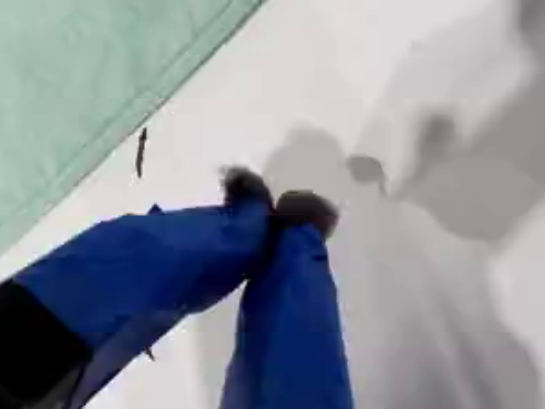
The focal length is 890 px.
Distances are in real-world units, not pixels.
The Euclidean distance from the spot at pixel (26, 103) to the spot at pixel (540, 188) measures 0.13 metres.
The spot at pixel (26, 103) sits 0.23 metres from the camera.
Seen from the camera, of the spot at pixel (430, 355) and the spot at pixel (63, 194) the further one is the spot at pixel (63, 194).
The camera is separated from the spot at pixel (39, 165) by 0.23 metres.
